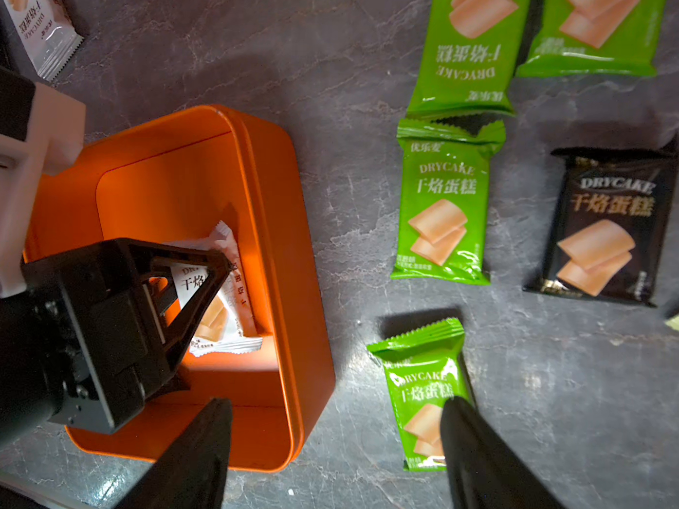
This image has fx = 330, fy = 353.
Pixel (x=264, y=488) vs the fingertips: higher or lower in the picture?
Lower.
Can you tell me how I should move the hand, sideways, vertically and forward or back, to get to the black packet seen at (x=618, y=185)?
Right 124 mm, up 41 mm and forward 75 mm.
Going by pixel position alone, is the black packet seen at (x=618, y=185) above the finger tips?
Yes.
